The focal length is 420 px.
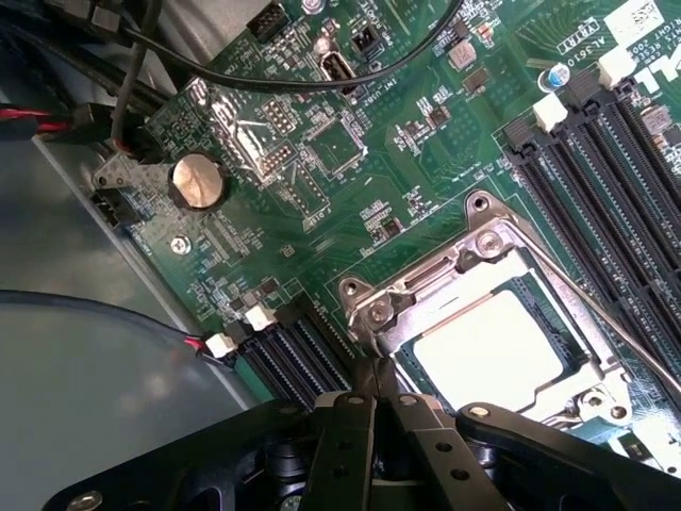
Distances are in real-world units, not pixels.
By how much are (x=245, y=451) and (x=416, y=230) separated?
0.095 metres

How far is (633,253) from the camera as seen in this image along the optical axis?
5.49 inches

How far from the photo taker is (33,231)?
0.136 meters

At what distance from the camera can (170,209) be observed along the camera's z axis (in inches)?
6.58

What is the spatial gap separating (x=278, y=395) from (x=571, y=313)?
11.8 cm

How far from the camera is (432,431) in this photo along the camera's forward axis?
95 mm

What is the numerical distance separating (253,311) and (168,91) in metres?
0.098

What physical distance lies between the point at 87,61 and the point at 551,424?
227 mm

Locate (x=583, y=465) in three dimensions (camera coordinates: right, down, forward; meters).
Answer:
(0.047, 0.040, 0.080)

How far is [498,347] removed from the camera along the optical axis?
15.1cm

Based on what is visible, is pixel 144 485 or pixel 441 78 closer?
pixel 144 485

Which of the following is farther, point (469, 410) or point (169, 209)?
point (169, 209)

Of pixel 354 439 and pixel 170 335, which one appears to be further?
pixel 170 335

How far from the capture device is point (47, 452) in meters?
0.104

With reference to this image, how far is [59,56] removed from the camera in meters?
0.161

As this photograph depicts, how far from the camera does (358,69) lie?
0.469 feet

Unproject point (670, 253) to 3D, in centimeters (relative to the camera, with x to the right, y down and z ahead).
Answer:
(11.0, -0.2, 13.8)

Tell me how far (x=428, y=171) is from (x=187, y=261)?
0.333 ft

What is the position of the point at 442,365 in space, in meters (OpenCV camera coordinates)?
(0.038, 0.039, 0.155)

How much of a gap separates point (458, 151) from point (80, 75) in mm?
161

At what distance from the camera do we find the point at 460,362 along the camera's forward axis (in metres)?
0.154

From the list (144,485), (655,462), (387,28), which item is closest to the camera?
(144,485)

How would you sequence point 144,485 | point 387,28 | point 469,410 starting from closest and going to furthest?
point 144,485 → point 469,410 → point 387,28
